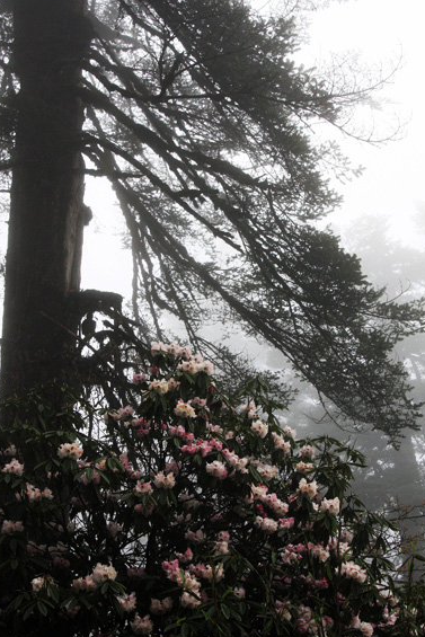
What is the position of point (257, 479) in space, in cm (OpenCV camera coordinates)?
(24, 87, 301)

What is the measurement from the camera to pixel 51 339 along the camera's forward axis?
6032 mm

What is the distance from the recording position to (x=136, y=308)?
9.30 metres

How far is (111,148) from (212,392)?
13.3ft

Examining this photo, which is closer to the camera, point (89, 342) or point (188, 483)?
point (188, 483)

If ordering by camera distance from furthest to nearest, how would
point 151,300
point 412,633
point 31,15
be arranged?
point 151,300
point 31,15
point 412,633

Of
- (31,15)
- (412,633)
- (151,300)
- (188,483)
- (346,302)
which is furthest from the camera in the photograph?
(151,300)

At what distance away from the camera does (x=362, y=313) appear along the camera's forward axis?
6175mm

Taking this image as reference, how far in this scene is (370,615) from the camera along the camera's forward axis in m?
2.97

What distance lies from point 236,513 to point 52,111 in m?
5.76

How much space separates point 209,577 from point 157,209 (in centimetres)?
707

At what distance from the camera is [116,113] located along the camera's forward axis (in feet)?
21.5

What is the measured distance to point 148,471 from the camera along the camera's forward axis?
3528mm

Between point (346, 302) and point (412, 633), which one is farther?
point (346, 302)

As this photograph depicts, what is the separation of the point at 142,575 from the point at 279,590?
76 cm

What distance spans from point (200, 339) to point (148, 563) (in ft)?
15.1

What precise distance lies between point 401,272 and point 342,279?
1302 inches

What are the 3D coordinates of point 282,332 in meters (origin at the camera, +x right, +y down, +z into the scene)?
(0.82, 0.16, 6.53)

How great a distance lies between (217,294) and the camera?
859cm

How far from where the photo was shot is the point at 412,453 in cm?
2350

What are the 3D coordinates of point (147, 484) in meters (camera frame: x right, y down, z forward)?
(-0.34, 0.85, 2.85)

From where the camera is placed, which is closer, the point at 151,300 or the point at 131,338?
the point at 131,338

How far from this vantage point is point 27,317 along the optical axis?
6.10m
